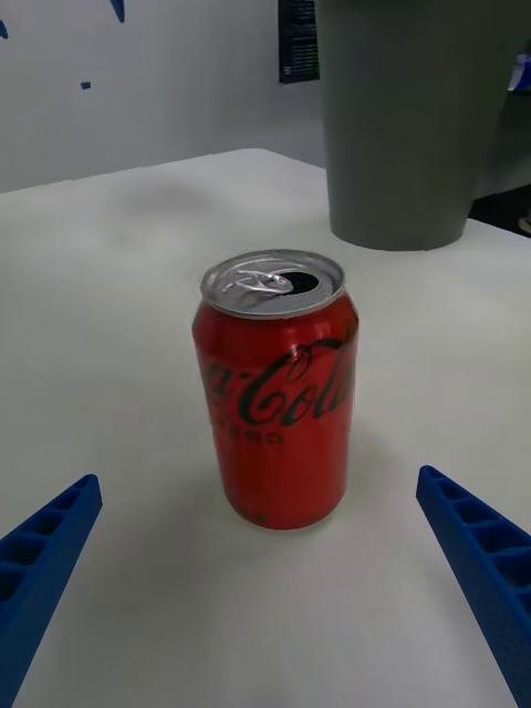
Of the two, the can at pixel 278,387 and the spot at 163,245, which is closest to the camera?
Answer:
the can at pixel 278,387
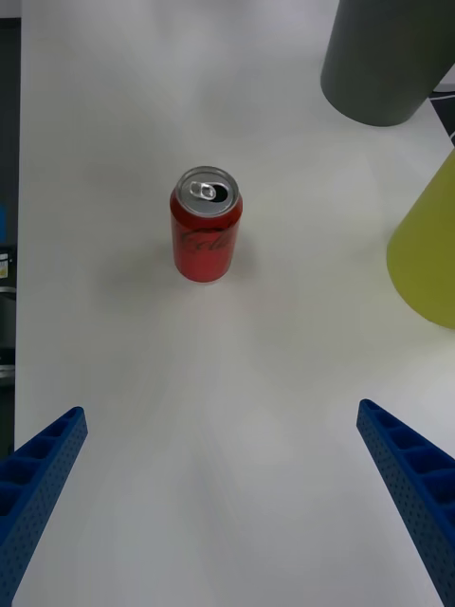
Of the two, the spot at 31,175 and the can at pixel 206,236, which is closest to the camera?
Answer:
the can at pixel 206,236
